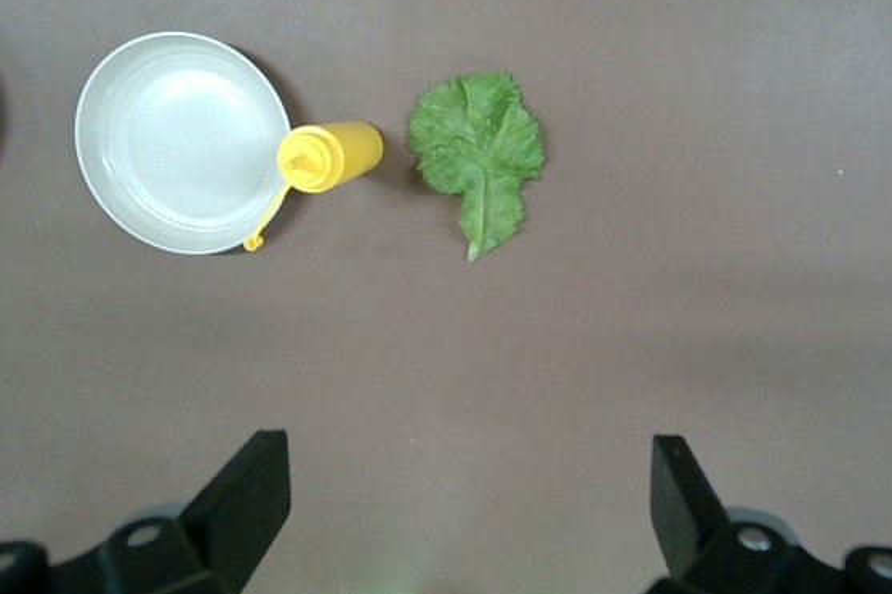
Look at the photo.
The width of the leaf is 4.3 inches.
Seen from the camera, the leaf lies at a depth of 21.8 inches.
